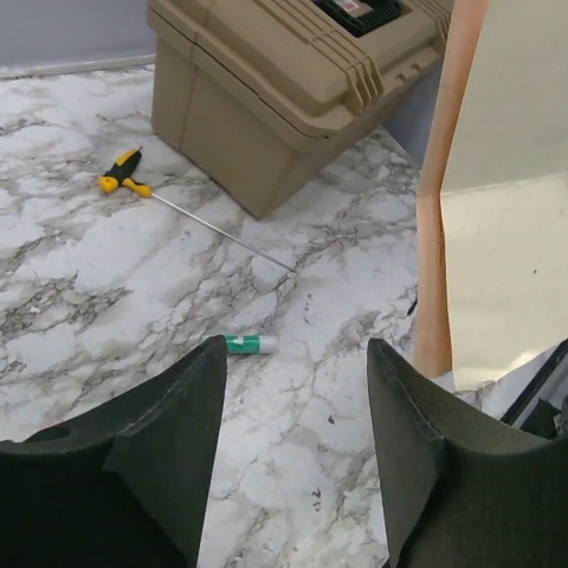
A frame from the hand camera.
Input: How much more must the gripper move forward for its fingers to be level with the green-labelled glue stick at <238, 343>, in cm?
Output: 19.1 cm.
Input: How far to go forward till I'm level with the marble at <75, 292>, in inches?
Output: 8.6 in.
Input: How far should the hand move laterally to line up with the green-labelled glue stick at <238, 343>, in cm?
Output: Left 7.7 cm.
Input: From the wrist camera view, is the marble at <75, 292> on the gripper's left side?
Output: Yep.
